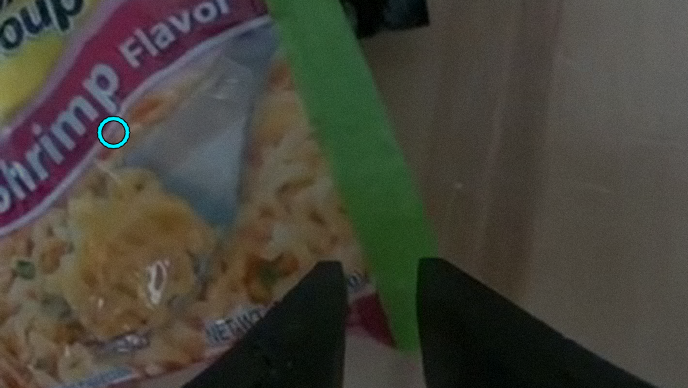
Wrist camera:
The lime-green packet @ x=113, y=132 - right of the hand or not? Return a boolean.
False
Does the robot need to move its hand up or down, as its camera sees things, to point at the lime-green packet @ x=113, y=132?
Up
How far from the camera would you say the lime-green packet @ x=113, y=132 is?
11.7 centimeters
